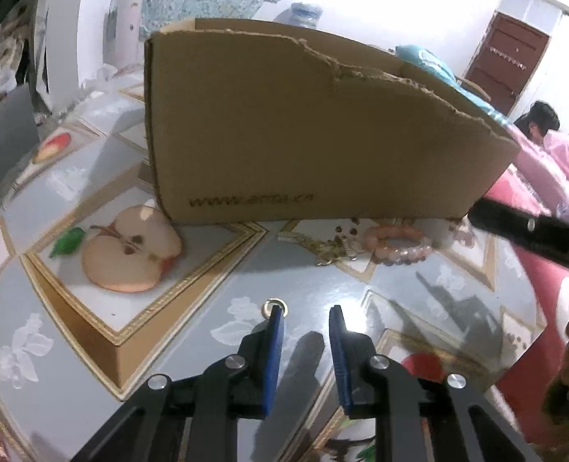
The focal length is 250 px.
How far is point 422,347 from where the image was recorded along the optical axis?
0.423ft

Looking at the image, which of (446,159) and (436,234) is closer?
(446,159)

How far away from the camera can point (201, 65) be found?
0.078 meters

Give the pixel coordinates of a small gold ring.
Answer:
(285, 308)

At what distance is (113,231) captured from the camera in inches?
5.42

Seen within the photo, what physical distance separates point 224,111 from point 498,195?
0.399m

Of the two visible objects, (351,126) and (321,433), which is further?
(351,126)

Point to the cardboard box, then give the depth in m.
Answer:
[302,141], 0.121 m

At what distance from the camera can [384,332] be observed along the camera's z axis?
0.133m

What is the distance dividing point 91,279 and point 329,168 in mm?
152

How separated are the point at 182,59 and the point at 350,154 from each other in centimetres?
9.9

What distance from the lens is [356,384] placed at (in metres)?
0.062

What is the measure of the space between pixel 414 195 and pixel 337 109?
0.110m

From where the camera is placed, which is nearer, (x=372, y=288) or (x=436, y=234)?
(x=372, y=288)

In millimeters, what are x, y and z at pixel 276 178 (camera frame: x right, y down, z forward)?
(-4, -29, 137)

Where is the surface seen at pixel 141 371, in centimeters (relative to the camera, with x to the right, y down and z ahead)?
(-6.9, 6.4, 9.2)

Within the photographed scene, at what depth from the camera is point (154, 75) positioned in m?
0.077

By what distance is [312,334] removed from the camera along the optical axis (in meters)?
0.124

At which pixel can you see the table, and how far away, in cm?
[203,290], 12.8 cm

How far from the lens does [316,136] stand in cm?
12.0
